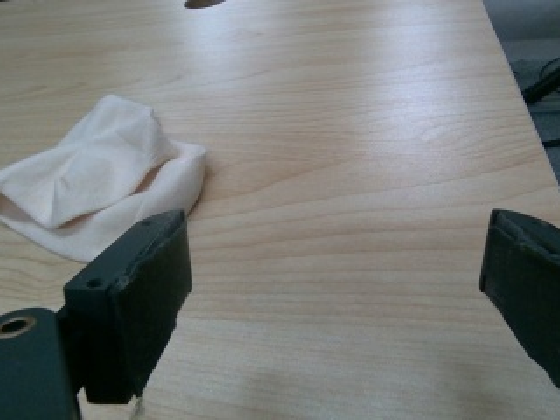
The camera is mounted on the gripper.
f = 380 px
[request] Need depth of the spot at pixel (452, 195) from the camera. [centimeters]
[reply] 15.4 centimeters
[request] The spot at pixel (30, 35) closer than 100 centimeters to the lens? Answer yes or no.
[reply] yes
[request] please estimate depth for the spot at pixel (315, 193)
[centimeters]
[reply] 17.1 centimeters
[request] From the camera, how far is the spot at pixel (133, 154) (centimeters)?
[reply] 19.2 centimeters
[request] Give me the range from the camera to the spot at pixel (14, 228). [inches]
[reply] 7.6 inches
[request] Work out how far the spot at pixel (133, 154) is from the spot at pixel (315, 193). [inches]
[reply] 3.6 inches
